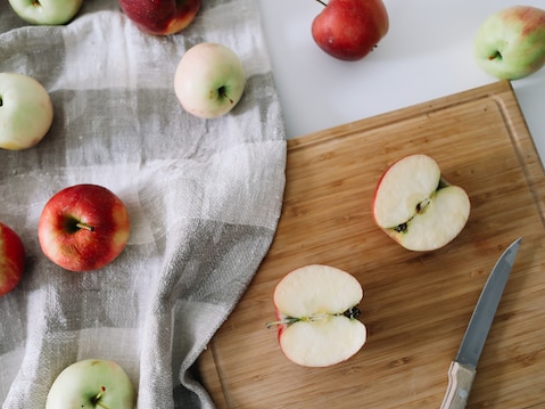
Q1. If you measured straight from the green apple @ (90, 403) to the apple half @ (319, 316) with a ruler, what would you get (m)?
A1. about 0.178 meters

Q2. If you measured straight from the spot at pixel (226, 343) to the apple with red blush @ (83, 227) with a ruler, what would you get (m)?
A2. about 0.138 meters

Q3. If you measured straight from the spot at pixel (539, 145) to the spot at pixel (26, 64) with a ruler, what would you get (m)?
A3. about 0.418 meters

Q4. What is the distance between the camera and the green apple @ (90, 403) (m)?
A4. about 0.675 meters

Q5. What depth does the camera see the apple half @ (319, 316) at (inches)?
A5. about 27.1 inches

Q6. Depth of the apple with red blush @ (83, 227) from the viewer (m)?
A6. about 0.683 meters

